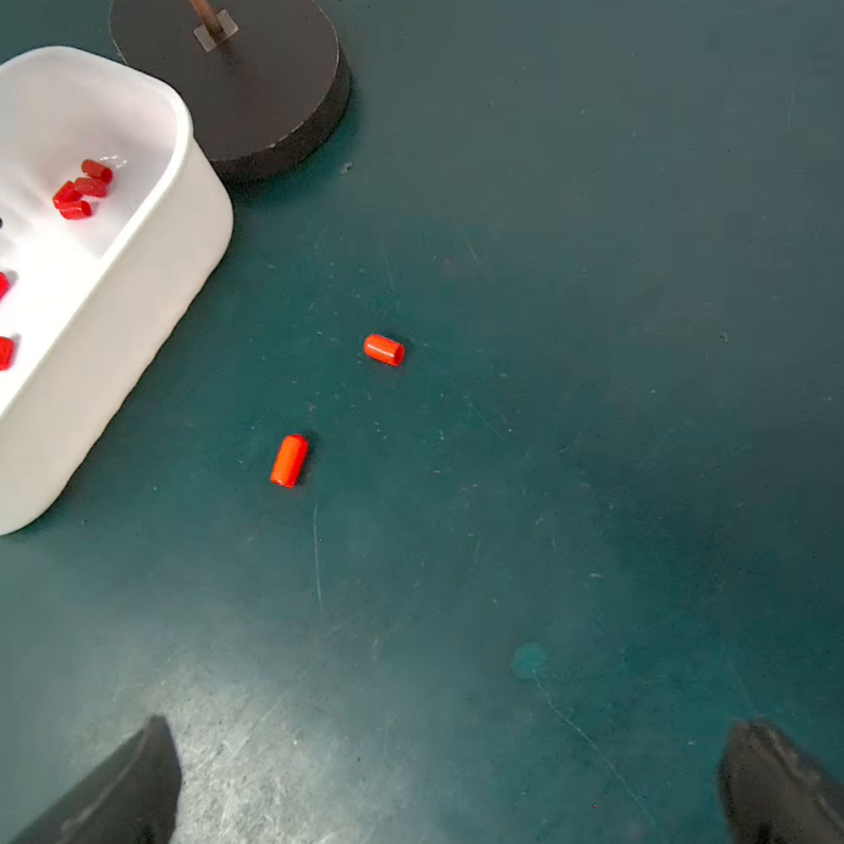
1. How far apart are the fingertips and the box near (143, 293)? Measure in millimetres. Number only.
279
